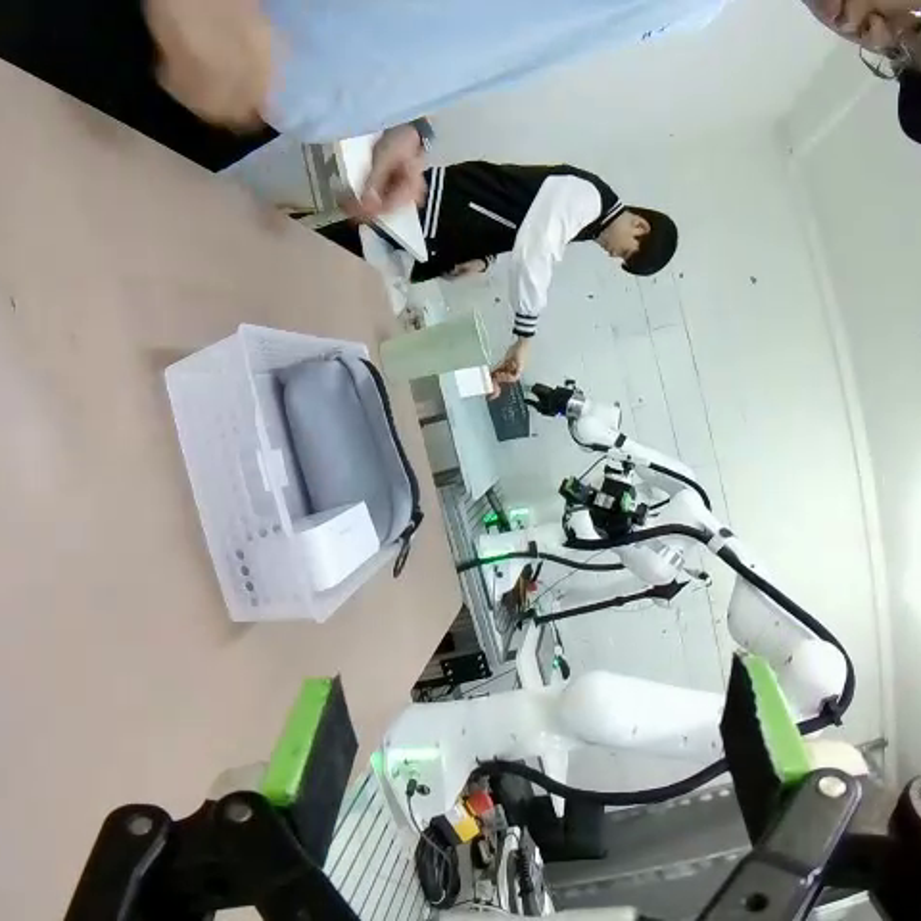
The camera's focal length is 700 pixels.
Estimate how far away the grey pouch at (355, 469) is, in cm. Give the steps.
Physical size ≈ 18.4 cm
Opposite edges: (319, 359), (380, 543)
Size in the image = √((380 − 319)² + (543 − 359)²) = 194 px
Distance from the camera = focal length × physical size / size in the image = 700 × 18.4 / 194 = 66.4 cm
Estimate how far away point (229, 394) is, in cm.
45.2
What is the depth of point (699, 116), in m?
2.80
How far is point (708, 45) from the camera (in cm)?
222.2
